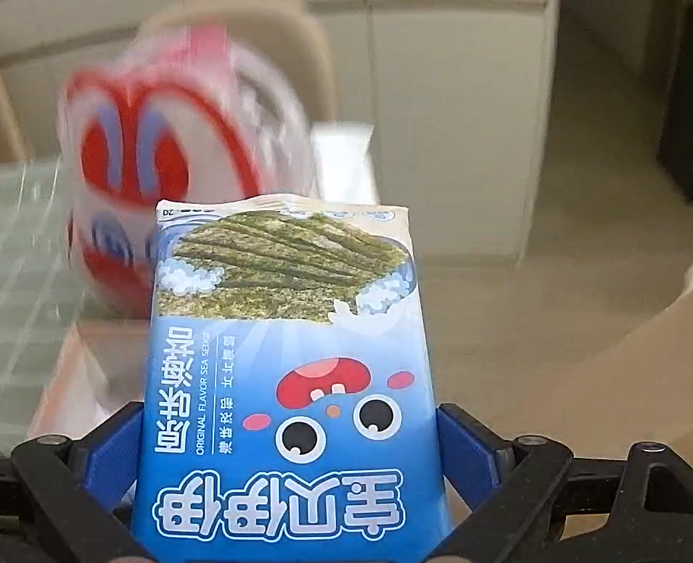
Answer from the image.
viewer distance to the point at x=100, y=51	117.7 centimetres
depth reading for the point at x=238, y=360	13.1 centimetres
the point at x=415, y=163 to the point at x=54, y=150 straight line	101.4 centimetres
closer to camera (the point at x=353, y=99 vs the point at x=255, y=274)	The point at x=255, y=274
